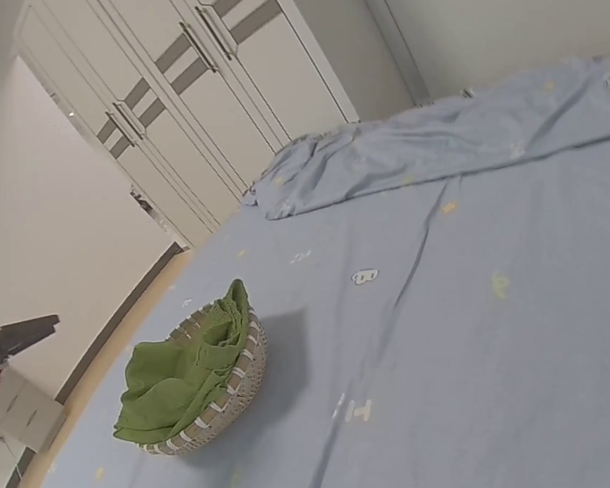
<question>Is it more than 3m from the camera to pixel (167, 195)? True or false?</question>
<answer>false</answer>
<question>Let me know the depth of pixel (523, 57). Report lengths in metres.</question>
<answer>1.36m.</answer>
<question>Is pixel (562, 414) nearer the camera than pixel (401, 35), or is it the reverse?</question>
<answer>Pixel (562, 414) is closer.</answer>
